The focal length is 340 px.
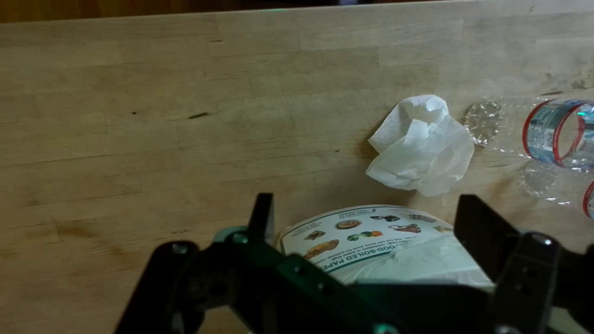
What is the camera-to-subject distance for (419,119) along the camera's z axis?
38.4 centimetres

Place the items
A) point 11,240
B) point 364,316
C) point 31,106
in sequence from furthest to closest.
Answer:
1. point 11,240
2. point 31,106
3. point 364,316

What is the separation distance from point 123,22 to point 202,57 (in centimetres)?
8.1

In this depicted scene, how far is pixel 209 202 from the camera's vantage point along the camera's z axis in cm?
39.7

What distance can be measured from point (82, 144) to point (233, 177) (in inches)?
6.32

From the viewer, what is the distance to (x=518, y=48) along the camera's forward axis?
1.342ft

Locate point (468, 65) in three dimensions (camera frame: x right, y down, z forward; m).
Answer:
(0.200, -0.122, 0.404)

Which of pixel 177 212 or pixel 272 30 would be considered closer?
pixel 272 30

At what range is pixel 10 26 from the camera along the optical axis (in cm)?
32.6

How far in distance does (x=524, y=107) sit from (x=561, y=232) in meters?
0.26

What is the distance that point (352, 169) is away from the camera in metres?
0.41

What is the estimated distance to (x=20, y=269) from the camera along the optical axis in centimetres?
38.4

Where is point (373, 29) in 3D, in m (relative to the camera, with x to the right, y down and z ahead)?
(0.082, -0.154, 0.378)

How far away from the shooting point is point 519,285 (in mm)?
86

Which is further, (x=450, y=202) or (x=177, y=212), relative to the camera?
(x=450, y=202)

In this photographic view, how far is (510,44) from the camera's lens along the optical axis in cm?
40.6

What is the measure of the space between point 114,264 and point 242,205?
0.16 m

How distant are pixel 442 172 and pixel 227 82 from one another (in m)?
0.27

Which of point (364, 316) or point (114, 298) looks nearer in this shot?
point (364, 316)

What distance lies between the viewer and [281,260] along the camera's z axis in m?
0.10

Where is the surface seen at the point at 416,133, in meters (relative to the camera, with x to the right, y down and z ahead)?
(0.129, -0.039, 0.374)

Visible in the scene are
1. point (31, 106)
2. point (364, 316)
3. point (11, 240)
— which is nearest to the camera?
point (364, 316)

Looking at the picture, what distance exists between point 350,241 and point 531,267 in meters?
0.23
